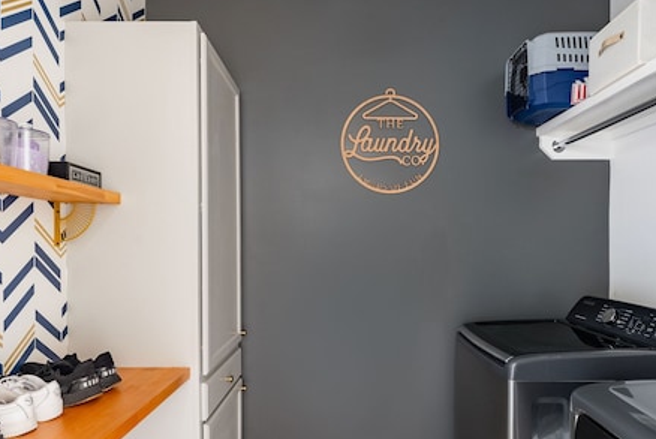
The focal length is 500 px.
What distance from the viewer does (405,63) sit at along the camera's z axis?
2.41 metres

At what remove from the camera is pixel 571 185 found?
237 centimetres

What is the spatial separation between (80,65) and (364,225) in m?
1.29

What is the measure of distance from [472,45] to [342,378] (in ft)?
5.54

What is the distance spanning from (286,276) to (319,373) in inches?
19.2

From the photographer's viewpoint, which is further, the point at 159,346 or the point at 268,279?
the point at 268,279

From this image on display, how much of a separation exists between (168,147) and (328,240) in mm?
887

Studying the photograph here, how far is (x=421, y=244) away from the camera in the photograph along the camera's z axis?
2364 millimetres

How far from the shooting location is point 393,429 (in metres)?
2.31

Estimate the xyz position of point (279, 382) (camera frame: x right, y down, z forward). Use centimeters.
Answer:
(-23, 77, 232)

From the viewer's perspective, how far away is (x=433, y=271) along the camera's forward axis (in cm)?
235

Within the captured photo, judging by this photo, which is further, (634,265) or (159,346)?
(634,265)

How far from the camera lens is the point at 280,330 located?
2.34 meters

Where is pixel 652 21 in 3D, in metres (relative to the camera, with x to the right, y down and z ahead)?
(0.99, -0.60, 1.53)

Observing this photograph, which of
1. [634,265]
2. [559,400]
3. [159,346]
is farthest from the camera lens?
[634,265]

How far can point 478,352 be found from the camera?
5.89 ft

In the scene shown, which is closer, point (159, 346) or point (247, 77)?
point (159, 346)

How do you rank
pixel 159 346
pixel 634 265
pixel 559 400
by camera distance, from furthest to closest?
pixel 634 265 → pixel 159 346 → pixel 559 400

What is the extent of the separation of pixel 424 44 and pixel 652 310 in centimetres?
152

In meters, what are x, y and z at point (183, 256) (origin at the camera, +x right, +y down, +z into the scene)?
(-0.49, 0.13, 1.74)

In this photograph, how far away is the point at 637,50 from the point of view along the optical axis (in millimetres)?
1537

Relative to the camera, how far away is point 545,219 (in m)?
2.37

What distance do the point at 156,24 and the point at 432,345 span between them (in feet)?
5.67
